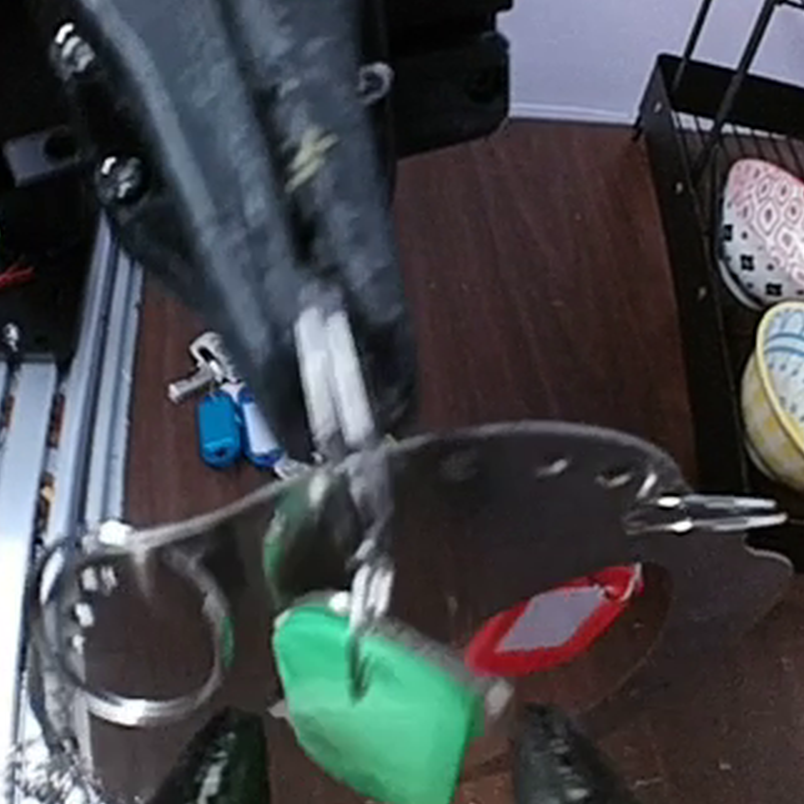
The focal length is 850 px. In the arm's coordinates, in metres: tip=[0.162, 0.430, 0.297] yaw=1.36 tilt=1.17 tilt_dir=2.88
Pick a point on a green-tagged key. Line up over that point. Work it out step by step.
Green-tagged key: at (378, 697)
Going straight down, the gripper lands at: (388, 743)
Gap right in the picture: about -0.002 m
Gap up in the picture: about 0.002 m
Picture right, in the arm's axes = (cos(yaw), sin(yaw)) = (cos(1.36), sin(1.36)) = (0.209, 0.978)
Picture up, in the arm's axes = (-sin(yaw), cos(yaw)) = (-0.978, 0.209)
Move = gap right * picture right + gap up * picture up = -0.002 * (0.209, 0.978) + 0.002 * (-0.978, 0.209) = (-0.002, -0.002) m
Goal = tip + move = (0.162, 0.430) + (-0.002, -0.002) = (0.160, 0.428) m
Length of the move = sqrt((-0.002)^2 + (-0.002)^2) = 0.003 m
Lined up before the move (within 0.02 m)? 0.003 < 0.02, so yes
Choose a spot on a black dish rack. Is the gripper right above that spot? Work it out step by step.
Black dish rack: at (702, 320)
Going straight down, the gripper lands at: (388, 743)
Gap right in the picture: about 0.213 m
Gap up in the picture: about 0.281 m
Picture right, in the arm's axes = (cos(yaw), sin(yaw)) = (cos(1.36), sin(1.36)) = (0.209, 0.978)
Picture up, in the arm's axes = (-sin(yaw), cos(yaw)) = (-0.978, 0.209)
Move = gap right * picture right + gap up * picture up = 0.213 * (0.209, 0.978) + 0.281 * (-0.978, 0.209) = (-0.230, 0.267) m
Goal = tip + move = (0.162, 0.430) + (-0.230, 0.267) = (-0.068, 0.697) m
Length of the move = sqrt((-0.230)^2 + 0.267^2) = 0.352 m
Lined up (within 0.02 m)? 0.352 >= 0.02, so no
